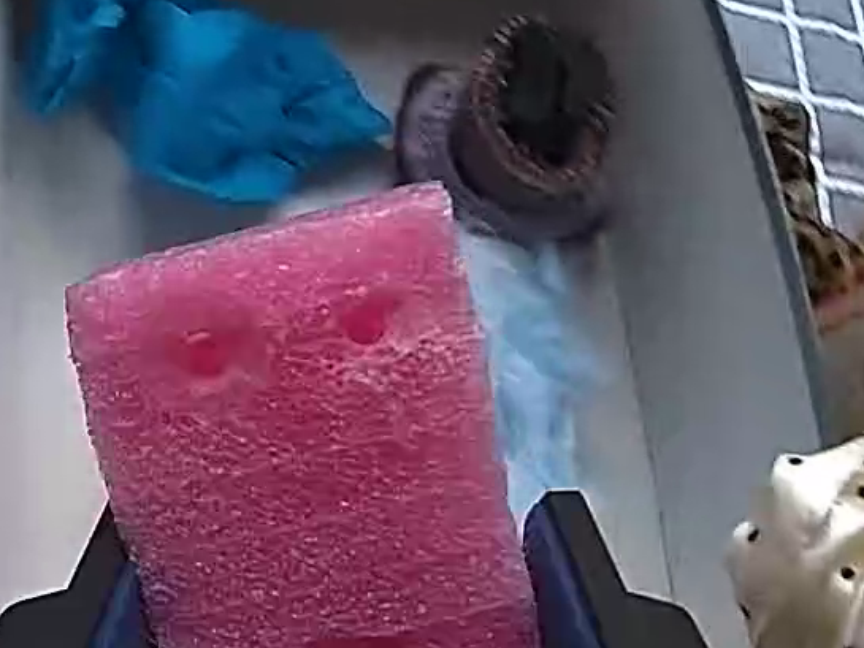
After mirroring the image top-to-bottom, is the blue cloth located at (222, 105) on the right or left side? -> left
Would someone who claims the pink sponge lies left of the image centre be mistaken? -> no
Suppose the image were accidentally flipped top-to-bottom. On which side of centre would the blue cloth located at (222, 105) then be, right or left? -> left
